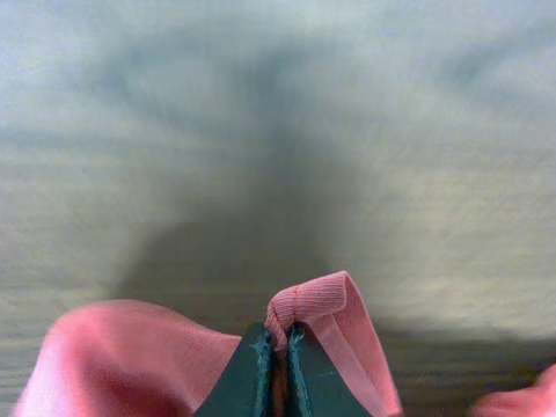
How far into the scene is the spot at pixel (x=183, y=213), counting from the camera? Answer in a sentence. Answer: Measured from the camera, the spot at pixel (x=183, y=213) is 18.7 centimetres away.
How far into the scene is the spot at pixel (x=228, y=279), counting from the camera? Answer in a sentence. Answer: Measured from the camera, the spot at pixel (x=228, y=279) is 17.8 centimetres away.
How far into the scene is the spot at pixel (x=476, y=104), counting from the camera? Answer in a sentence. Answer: Measured from the camera, the spot at pixel (x=476, y=104) is 21.4 centimetres away.
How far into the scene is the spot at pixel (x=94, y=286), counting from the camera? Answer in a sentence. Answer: Measured from the camera, the spot at pixel (x=94, y=286) is 17.5 centimetres away.
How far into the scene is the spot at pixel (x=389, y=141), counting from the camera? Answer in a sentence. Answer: Measured from the camera, the spot at pixel (x=389, y=141) is 20.5 centimetres away.
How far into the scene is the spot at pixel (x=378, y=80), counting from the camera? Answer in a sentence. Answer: Measured from the camera, the spot at pixel (x=378, y=80) is 21.7 centimetres away.
